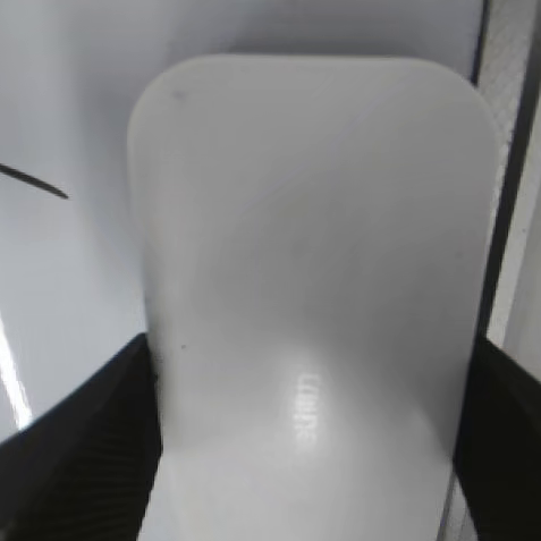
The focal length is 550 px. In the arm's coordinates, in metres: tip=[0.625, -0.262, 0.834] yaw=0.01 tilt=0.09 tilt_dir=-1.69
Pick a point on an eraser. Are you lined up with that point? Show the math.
Eraser: at (309, 227)
Going straight down, the gripper lands at: (305, 368)
Gap right in the picture ~ 0.000 m
Gap up in the picture ~ 0.037 m
Picture right, in the arm's axes = (cos(yaw), sin(yaw)) = (cos(0.01), sin(0.01)) = (1.000, 0.010)
Picture up, in the arm's axes = (-sin(yaw), cos(yaw)) = (-0.010, 1.000)
Move = gap right * picture right + gap up * picture up = 0.000 * (1.000, 0.010) + 0.037 * (-0.010, 1.000) = (0.000, 0.037) m
New position = tip + move = (0.625, -0.262) + (0.000, 0.037) = (0.625, -0.225) m
Distance to move = sqrt(0.000**2 + 0.037**2) = 0.037 m
Lined up (within 0.02 m)? 0.037 >= 0.02, so no
